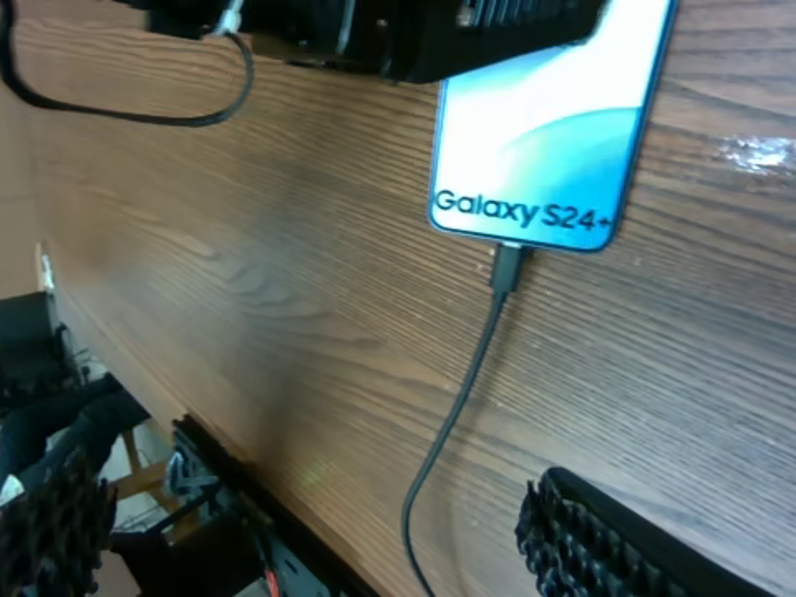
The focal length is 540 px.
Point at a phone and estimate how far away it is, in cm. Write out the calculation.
Position in the image: (543, 115)
Edges: (441, 93), (643, 131)
Span in the image = √((643 - 441)² + (131 - 93)²) = 206 px
Actual span ≈ 8.9 cm
Depth = focal length × actual span / span in the image = 540 × 8.9 / 206 = 23.3 cm
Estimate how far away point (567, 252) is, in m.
0.235
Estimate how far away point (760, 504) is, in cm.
20.4
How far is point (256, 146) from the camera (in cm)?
37.8
